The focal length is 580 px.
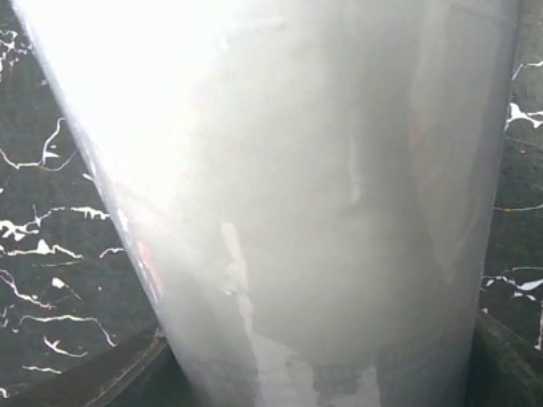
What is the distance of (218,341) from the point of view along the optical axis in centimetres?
8.5

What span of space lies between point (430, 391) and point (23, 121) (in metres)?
0.285

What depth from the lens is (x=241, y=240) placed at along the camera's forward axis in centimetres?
7.0

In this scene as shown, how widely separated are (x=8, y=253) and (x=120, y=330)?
0.077 metres

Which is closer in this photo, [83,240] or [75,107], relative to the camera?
[75,107]

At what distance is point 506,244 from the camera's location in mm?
256

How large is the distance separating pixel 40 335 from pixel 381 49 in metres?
0.333

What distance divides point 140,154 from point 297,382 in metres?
0.042

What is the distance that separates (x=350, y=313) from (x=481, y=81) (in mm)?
34

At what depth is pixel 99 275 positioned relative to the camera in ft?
1.068

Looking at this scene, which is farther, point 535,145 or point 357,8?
point 535,145

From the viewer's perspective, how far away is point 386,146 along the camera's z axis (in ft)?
0.208

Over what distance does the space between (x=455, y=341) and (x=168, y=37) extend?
0.067m

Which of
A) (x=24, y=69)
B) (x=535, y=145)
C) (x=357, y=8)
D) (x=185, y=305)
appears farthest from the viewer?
(x=24, y=69)

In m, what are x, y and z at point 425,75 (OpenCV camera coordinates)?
(0.016, -0.013, 0.060)

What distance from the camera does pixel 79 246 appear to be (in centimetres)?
32.6

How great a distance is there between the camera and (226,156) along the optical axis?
0.063 m

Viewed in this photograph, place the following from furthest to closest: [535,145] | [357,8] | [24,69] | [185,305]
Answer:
1. [24,69]
2. [535,145]
3. [185,305]
4. [357,8]

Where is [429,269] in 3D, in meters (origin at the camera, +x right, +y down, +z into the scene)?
(0.022, 0.009, 0.077)

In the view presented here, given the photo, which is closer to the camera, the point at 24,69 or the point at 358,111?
the point at 358,111

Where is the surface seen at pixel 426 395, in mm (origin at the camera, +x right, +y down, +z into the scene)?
(27, 34, 96)

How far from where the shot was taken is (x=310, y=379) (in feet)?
0.281

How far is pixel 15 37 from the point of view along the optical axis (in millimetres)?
316
